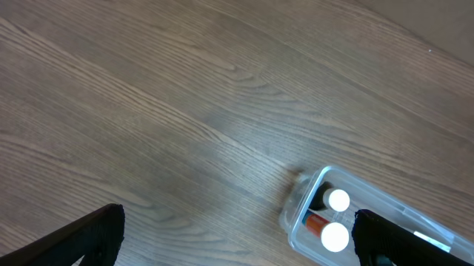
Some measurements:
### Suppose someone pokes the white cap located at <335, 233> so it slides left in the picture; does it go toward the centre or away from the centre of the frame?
toward the centre

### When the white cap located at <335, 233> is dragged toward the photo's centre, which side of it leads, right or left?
left

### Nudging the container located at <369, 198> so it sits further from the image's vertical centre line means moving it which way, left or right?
right

